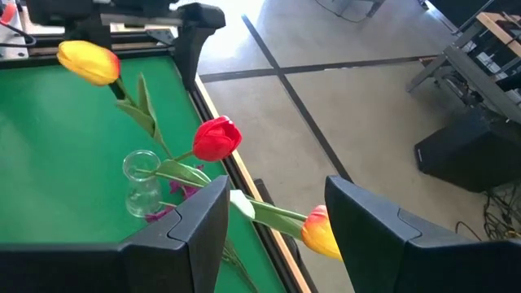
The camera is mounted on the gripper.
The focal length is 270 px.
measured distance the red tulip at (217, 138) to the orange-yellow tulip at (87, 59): 138 millimetres
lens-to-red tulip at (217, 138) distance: 204 millimetres
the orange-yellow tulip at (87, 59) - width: 30 millimetres
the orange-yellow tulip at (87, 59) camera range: 227 millimetres
